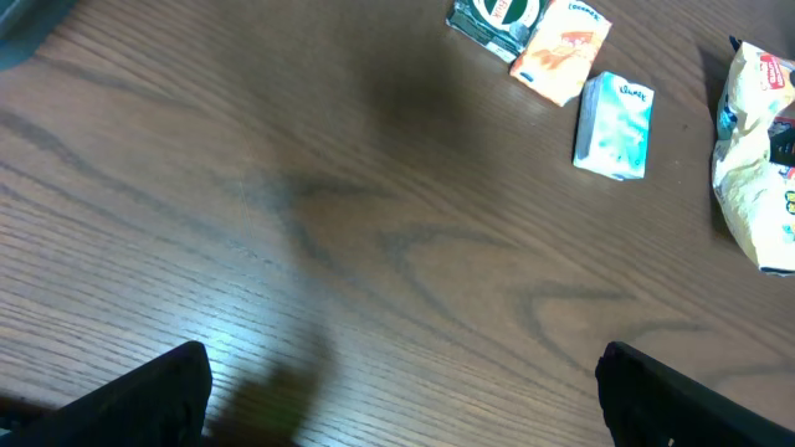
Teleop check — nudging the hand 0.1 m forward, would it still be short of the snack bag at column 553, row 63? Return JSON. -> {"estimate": true}
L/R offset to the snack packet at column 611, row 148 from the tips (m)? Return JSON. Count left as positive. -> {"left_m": -0.162}
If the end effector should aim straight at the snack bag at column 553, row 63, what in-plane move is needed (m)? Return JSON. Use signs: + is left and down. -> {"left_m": -0.115, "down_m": -0.048}
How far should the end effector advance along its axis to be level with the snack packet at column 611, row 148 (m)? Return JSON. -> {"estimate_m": 0.231}
